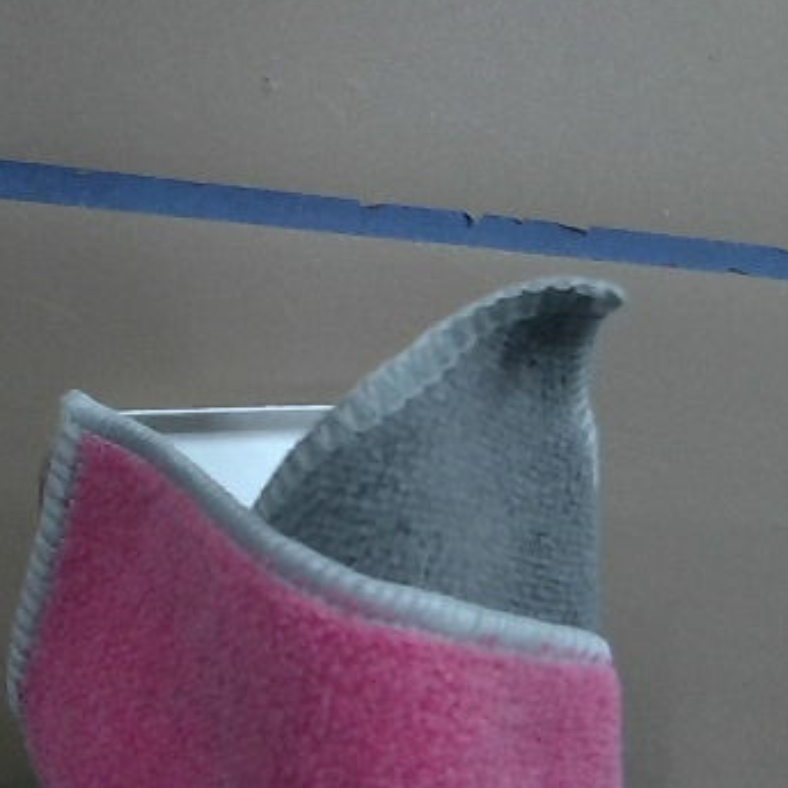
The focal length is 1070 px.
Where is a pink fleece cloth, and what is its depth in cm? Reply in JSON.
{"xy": [298, 786], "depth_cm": 14.7}
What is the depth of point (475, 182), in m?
0.302
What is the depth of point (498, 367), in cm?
18.7
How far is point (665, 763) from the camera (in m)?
0.322
